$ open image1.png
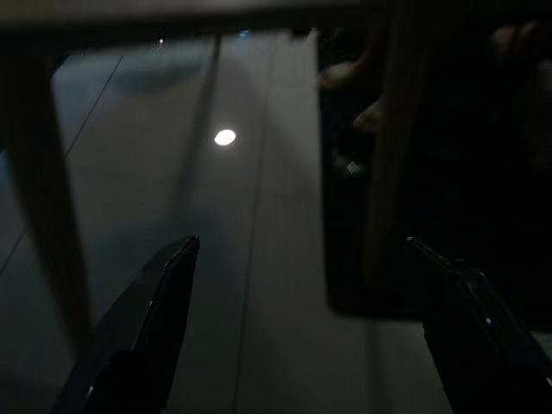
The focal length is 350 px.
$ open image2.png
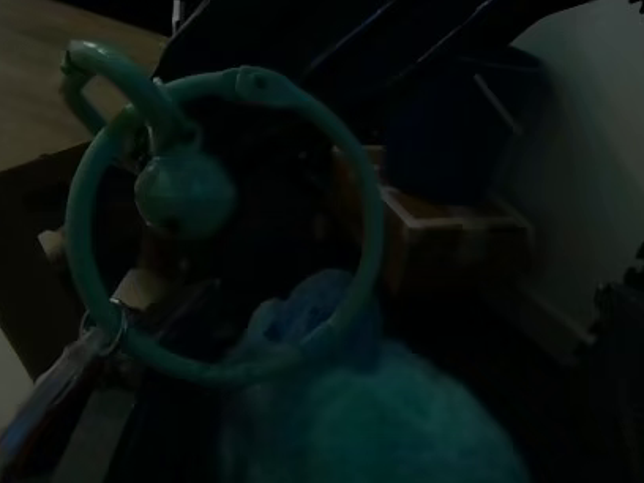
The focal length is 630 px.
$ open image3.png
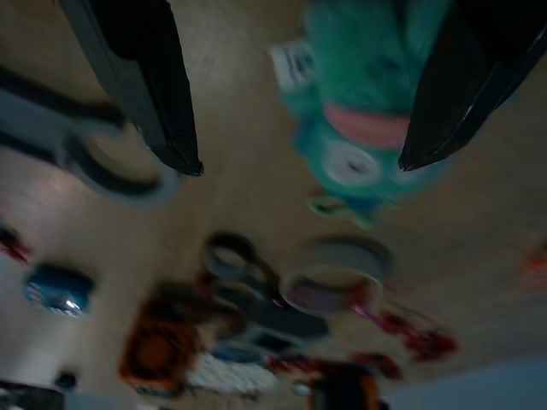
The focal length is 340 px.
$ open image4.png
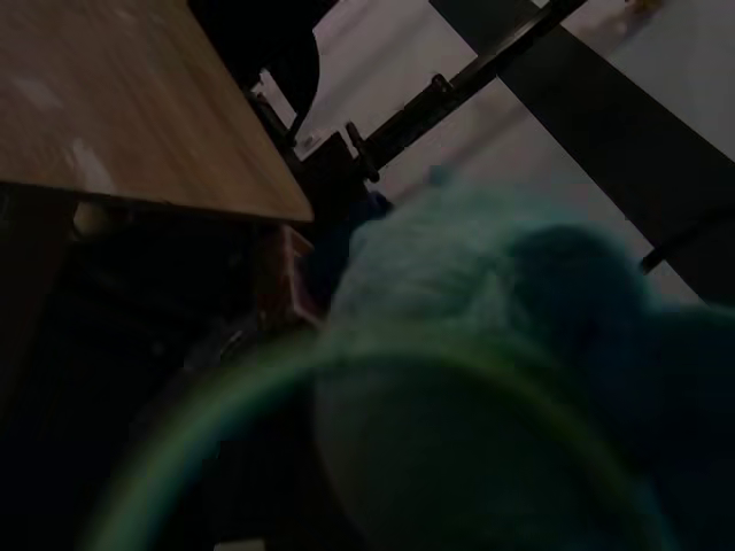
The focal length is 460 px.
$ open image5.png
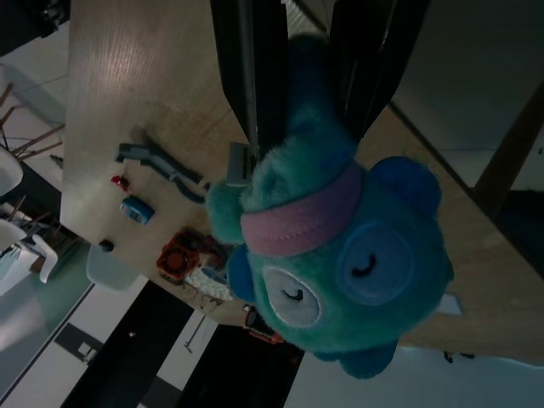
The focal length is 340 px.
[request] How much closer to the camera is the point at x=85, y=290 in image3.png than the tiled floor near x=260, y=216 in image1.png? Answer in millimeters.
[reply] 574 millimeters
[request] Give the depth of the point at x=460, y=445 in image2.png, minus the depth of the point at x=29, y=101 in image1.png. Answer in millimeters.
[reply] -199 millimeters
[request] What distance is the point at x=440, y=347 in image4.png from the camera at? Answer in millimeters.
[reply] ~92 millimeters
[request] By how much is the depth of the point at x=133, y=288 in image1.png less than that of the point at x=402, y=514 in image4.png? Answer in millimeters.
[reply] 22 millimeters
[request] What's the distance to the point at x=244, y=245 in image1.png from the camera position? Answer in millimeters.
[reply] ~876 millimeters
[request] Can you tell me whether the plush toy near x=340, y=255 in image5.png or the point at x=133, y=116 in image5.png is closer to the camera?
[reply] the plush toy near x=340, y=255 in image5.png
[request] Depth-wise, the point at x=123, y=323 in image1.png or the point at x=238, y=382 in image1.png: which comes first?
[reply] the point at x=123, y=323 in image1.png
